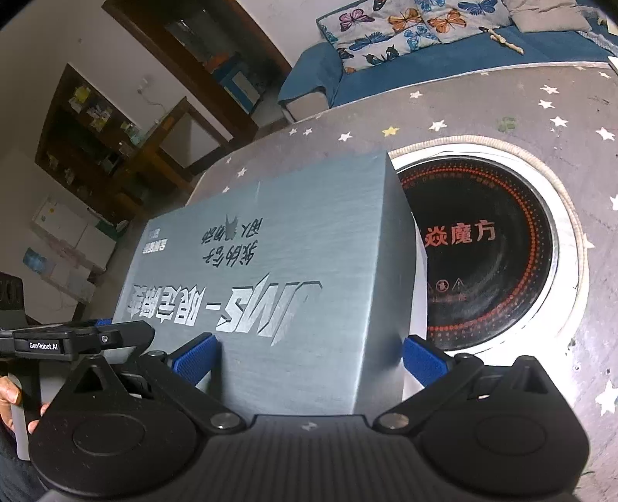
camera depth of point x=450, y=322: 8.7 inches
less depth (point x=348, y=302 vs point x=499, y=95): point x=348, y=302
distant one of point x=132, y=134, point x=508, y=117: point x=132, y=134
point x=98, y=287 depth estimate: 131.4 inches
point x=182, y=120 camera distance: 90.0 inches
